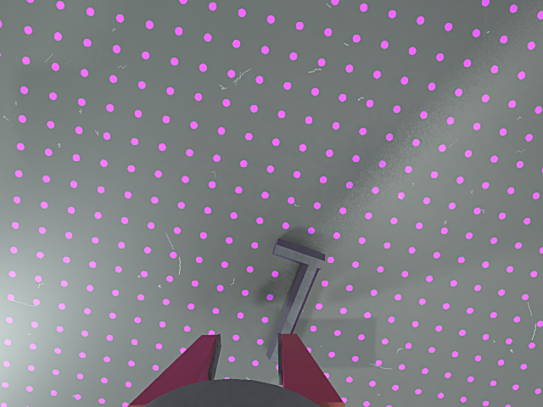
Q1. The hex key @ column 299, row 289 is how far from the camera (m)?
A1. about 0.152 m

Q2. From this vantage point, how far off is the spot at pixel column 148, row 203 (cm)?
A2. about 15.0 cm

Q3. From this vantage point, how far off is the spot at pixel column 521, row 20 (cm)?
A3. about 13.7 cm

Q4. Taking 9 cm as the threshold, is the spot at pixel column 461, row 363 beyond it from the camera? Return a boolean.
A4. true

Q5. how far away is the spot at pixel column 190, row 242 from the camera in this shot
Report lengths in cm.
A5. about 15.4 cm

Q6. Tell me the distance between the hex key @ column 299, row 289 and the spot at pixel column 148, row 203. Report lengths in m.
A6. about 0.070 m

